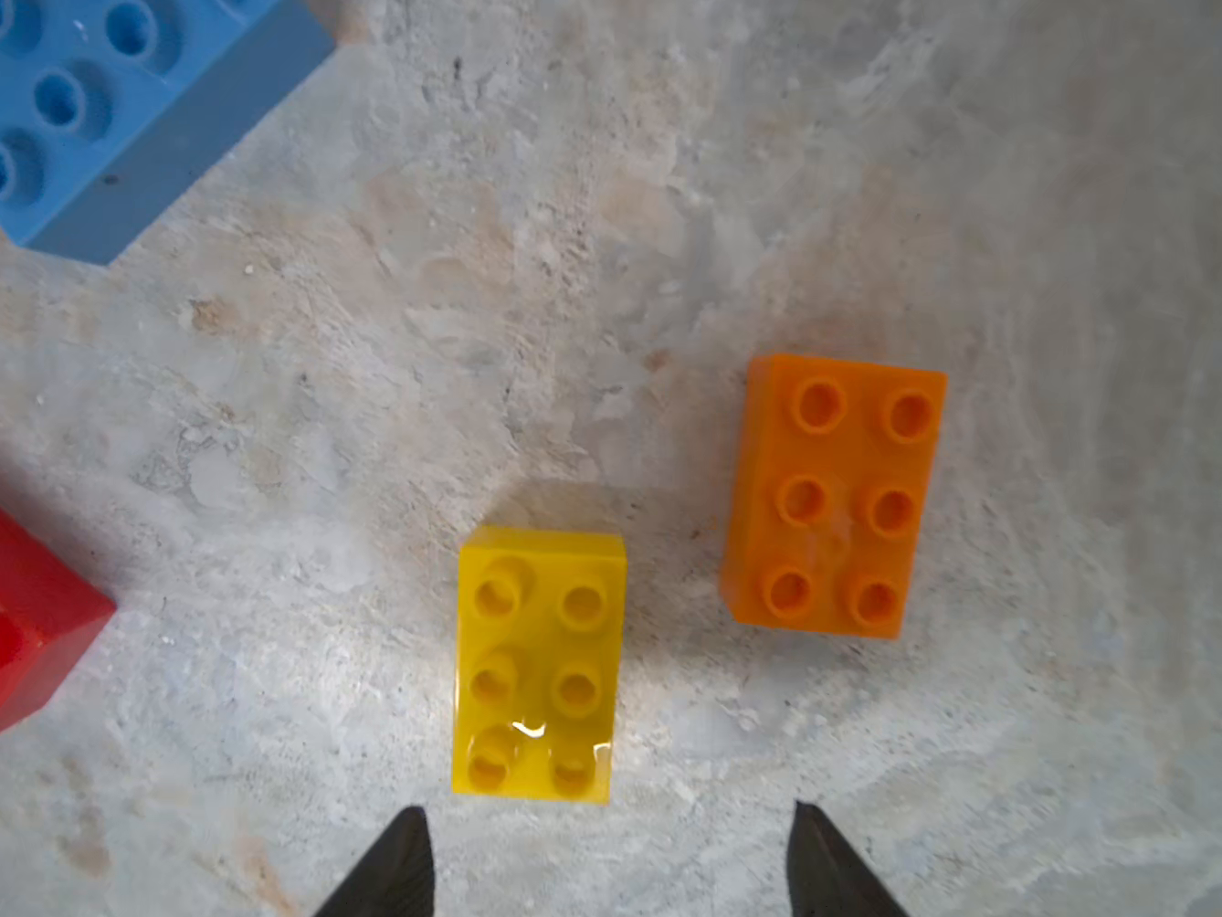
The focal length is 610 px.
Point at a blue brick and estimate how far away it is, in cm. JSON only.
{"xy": [108, 55], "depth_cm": 10.1}
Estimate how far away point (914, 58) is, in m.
0.120
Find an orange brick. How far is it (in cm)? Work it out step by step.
Position in the image: (838, 439)
Endpoints: (812, 630), (850, 363)
Size in the image = √((850 − 812)² + (630 − 363)²) = 270 px
Physical size ≈ 4.7 cm
Distance = focal length × physical size / size in the image = 610 × 4.7 / 270 = 10.6 cm
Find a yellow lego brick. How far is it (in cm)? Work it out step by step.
Position in the image: (540, 584)
Endpoints: (457, 659), (618, 669)
Size in the image = √((618 − 457)² + (669 − 659)²) = 161 px
Physical size ≈ 3.0 cm
Distance = focal length × physical size / size in the image = 610 × 3.0 / 161 = 11.4 cm
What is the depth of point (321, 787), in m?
0.143
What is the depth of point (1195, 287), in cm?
12.7
